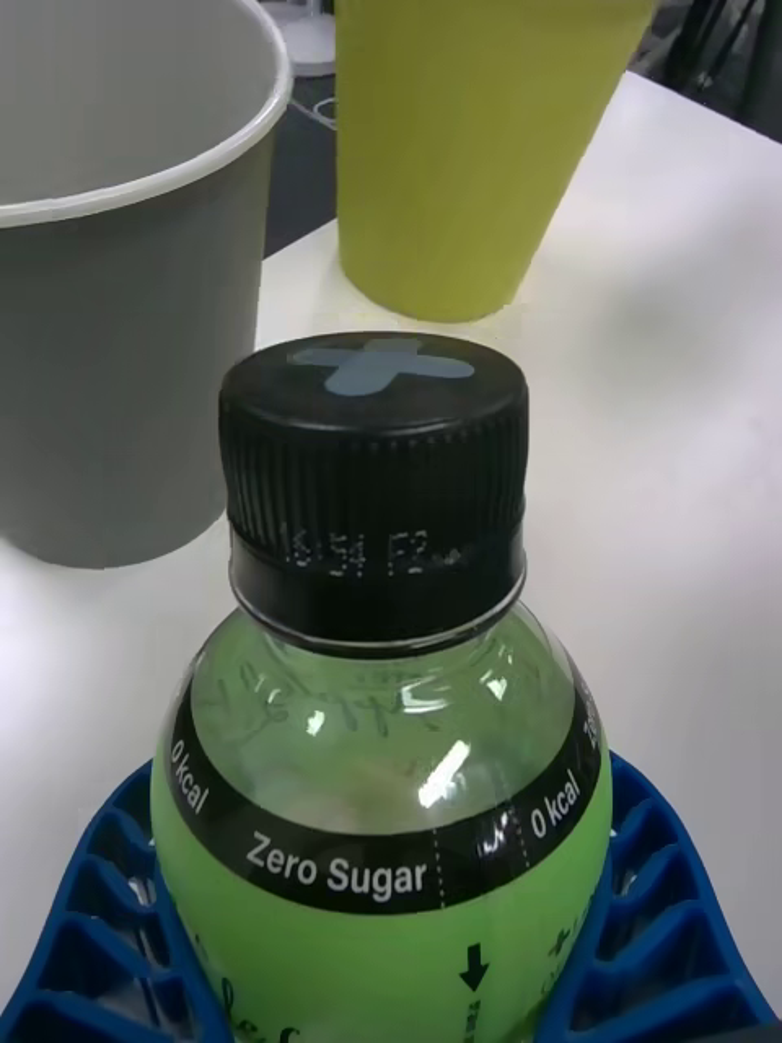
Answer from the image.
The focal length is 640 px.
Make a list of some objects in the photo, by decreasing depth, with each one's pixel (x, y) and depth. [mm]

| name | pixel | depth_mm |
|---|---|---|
| yellow cup | [465, 126] | 373 |
| gray cup | [136, 136] | 320 |

